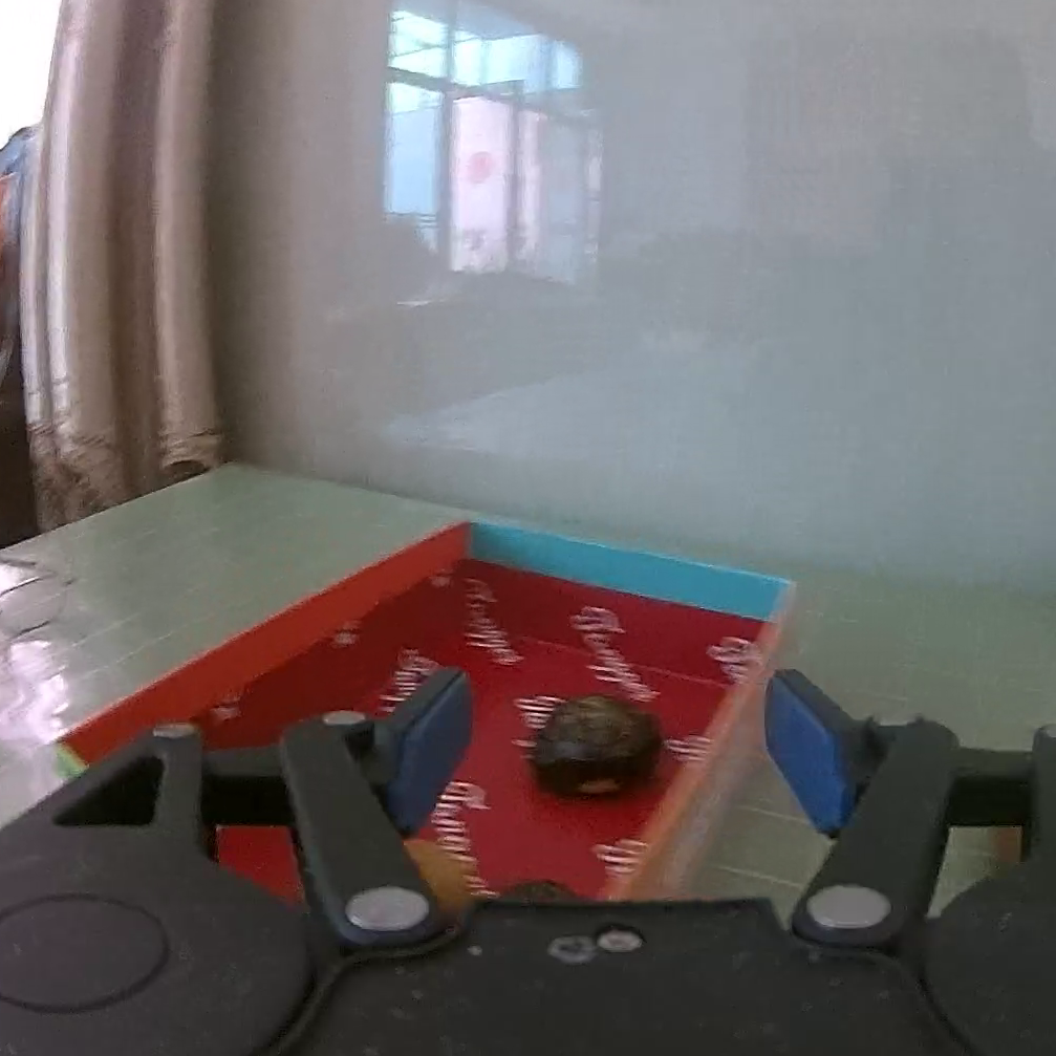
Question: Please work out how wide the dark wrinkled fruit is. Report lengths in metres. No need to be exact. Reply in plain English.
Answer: 0.05 m or so.

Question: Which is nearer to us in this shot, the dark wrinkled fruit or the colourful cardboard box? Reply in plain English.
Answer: the dark wrinkled fruit

